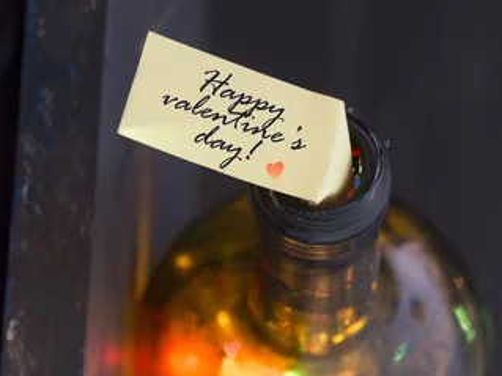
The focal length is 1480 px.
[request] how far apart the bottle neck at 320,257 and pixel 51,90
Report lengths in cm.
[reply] 11.5
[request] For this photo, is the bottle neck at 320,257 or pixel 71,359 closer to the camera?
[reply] bottle neck at 320,257
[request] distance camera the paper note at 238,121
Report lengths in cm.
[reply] 32.7
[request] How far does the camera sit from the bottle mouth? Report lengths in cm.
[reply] 33.5
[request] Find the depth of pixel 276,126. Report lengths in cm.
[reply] 32.8
